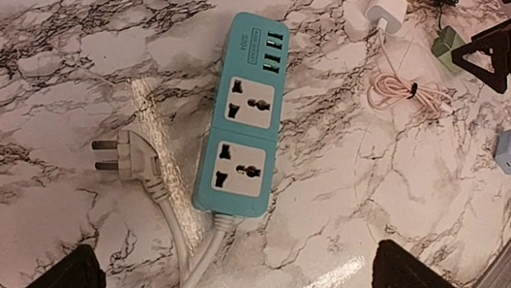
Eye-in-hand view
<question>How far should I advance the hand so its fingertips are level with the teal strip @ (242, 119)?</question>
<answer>5.5 in</answer>
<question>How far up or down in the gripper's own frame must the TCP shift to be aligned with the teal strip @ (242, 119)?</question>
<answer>down: 1.0 in</answer>
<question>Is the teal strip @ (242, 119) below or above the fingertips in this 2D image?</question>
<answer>above</answer>
